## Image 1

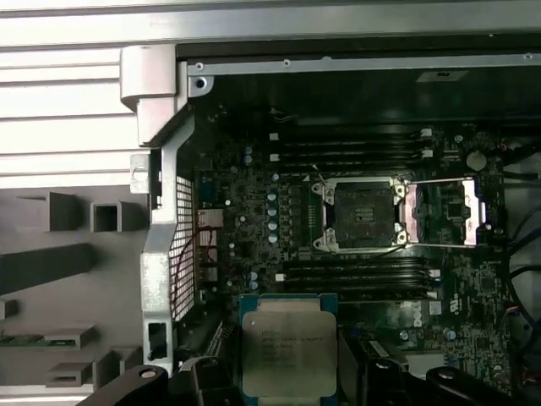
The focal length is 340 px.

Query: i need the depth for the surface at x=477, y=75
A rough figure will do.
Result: That's 225mm.
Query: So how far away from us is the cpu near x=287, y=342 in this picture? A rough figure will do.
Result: 150mm or so.
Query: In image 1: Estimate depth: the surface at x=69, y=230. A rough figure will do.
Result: Roughly 344mm.
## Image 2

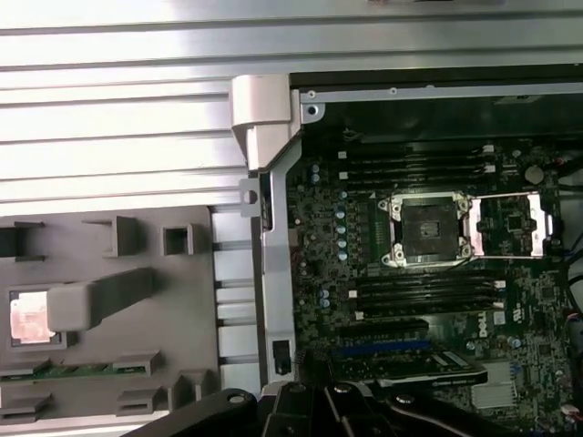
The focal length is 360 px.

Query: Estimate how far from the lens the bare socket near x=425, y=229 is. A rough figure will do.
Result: Estimated at 366mm.
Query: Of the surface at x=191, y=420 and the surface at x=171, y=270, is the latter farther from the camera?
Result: Yep
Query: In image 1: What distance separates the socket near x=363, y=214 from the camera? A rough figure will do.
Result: I'd say 336mm.
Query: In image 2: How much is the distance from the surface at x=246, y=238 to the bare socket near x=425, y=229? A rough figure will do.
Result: approx 184mm
